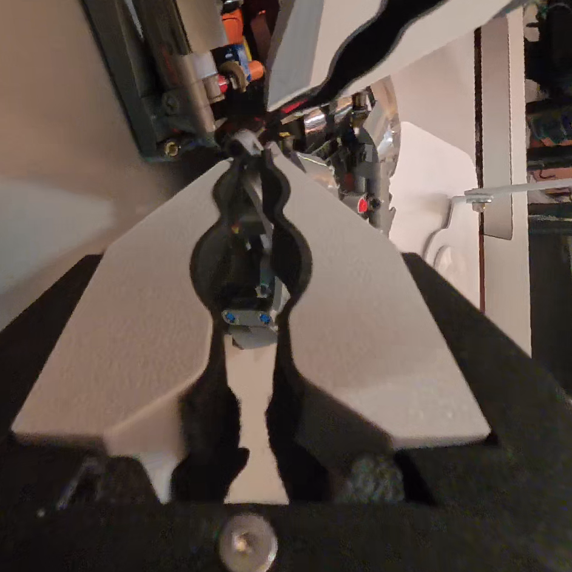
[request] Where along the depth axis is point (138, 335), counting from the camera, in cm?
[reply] 7.8
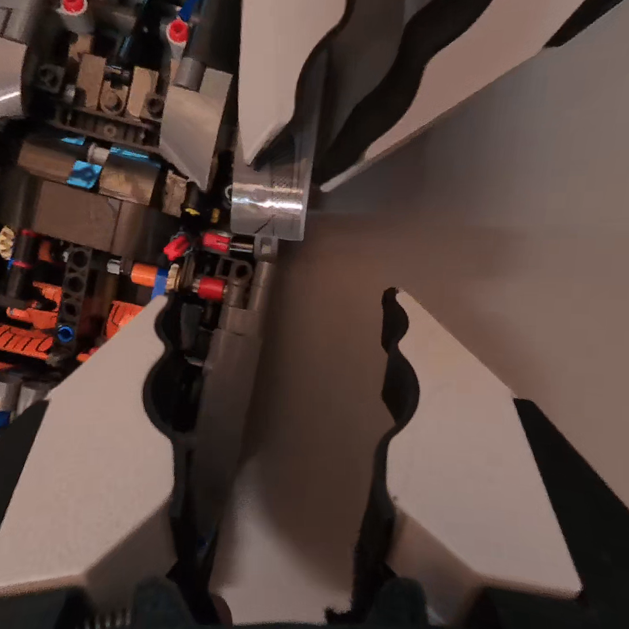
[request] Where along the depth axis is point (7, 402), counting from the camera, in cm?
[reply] 11.9
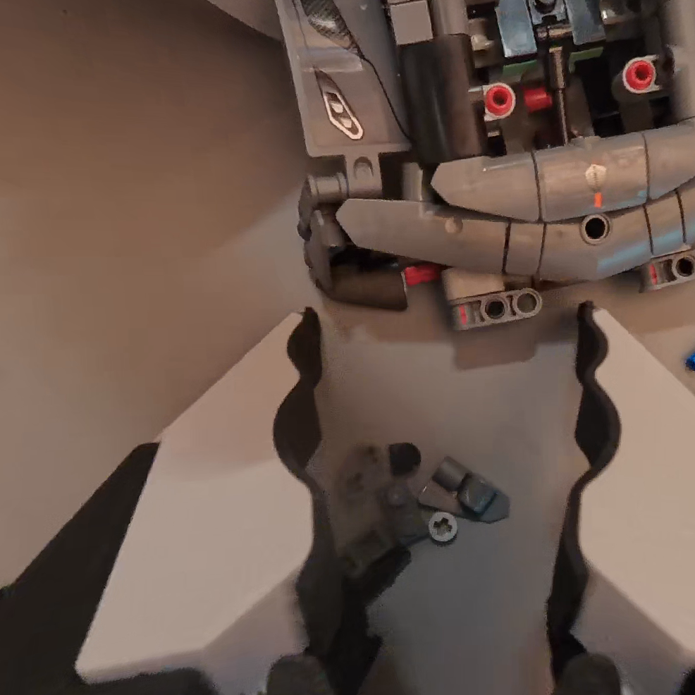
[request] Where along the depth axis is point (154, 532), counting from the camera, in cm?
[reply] 8.0
